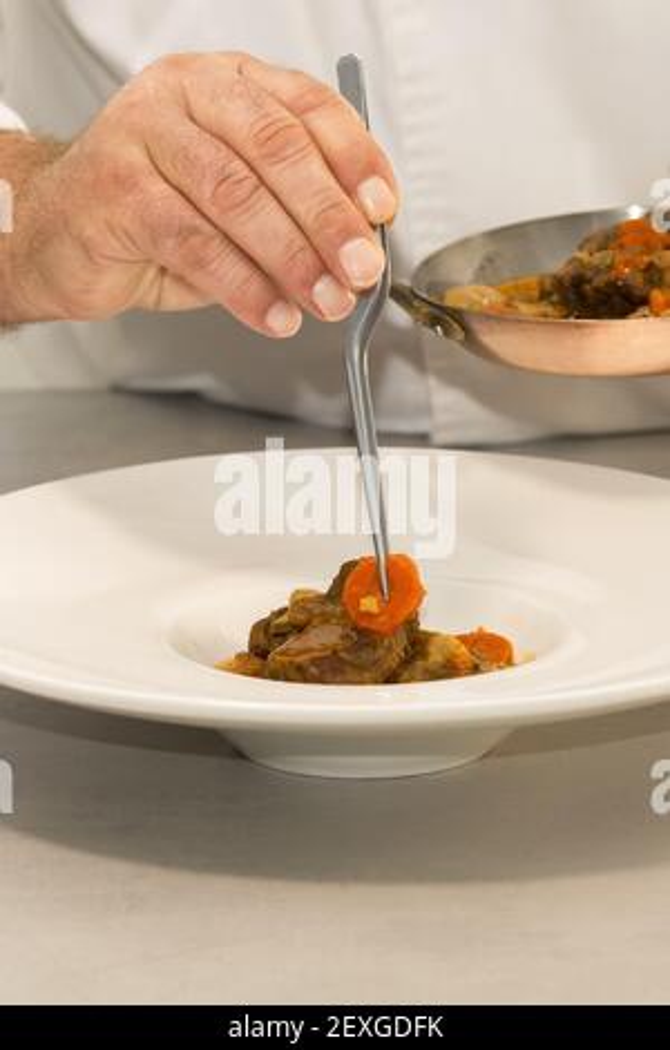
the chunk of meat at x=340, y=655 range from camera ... 115 centimetres
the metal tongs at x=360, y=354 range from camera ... 116 centimetres
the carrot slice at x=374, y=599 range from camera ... 116 centimetres
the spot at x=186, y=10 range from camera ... 158 centimetres
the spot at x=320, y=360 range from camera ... 162 centimetres
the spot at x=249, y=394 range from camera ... 166 centimetres
